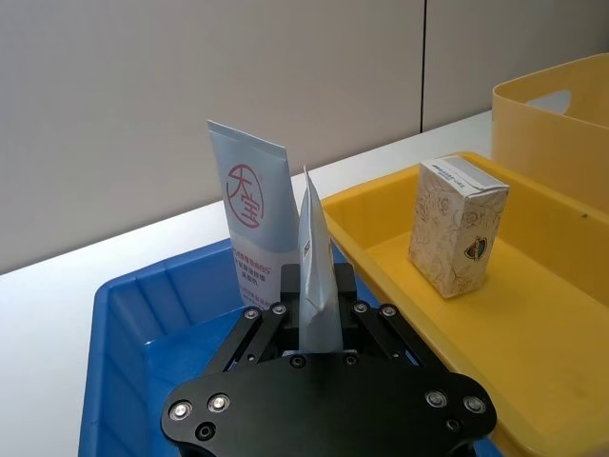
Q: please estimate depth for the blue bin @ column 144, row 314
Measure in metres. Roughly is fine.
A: 0.30 m
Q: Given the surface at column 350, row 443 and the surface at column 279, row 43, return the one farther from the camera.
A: The surface at column 279, row 43
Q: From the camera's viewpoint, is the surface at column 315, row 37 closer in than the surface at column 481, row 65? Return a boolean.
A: True
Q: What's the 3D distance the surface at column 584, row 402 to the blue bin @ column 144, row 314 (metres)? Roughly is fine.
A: 0.31 m
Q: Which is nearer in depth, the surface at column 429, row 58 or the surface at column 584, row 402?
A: The surface at column 584, row 402
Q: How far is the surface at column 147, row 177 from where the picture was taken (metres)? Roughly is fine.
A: 0.46 m
